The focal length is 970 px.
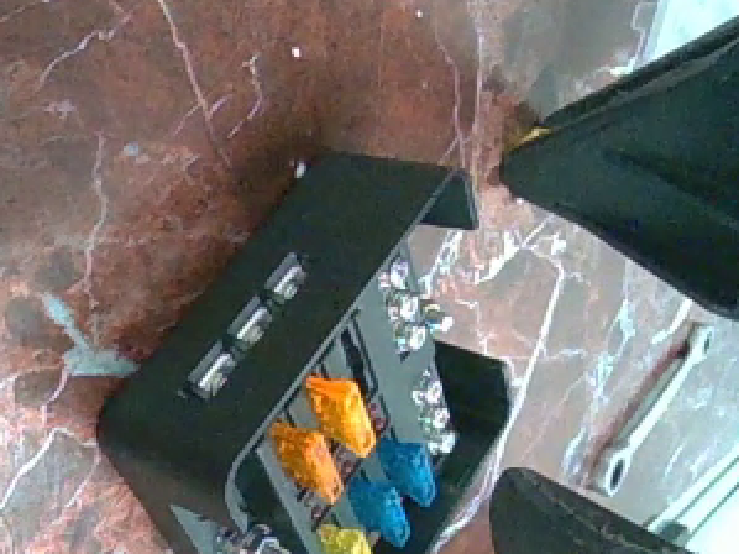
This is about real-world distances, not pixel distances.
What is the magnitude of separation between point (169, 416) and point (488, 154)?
5.87 inches

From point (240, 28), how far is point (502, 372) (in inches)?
4.28

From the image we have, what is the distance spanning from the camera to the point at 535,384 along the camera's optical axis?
36.0 centimetres

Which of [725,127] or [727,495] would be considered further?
[727,495]

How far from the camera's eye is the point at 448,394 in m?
0.254

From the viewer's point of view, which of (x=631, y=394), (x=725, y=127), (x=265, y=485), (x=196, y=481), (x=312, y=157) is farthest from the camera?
(x=631, y=394)

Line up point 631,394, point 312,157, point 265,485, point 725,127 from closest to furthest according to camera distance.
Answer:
point 265,485
point 312,157
point 725,127
point 631,394

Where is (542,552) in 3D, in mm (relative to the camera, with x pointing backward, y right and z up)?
(-131, 23, -37)

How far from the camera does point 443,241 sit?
27.5 cm

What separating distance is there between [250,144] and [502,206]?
0.124 meters

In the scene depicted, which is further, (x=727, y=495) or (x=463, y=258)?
(x=727, y=495)

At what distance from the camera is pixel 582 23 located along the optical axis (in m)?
0.321

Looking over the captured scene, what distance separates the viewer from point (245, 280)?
19.0 centimetres

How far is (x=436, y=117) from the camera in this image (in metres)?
0.256

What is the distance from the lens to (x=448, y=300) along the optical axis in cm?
28.7

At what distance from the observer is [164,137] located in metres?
0.174

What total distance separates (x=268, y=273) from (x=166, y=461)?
0.045 m

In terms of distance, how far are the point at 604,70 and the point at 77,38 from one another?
230mm

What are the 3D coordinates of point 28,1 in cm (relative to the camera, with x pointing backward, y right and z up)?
(-14.3, -5.1, 4.2)

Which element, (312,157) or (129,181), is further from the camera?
(312,157)

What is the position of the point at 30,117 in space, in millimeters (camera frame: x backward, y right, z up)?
(-148, -53, 25)

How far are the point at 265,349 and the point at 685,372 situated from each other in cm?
38.2

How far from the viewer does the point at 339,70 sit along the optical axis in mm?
217
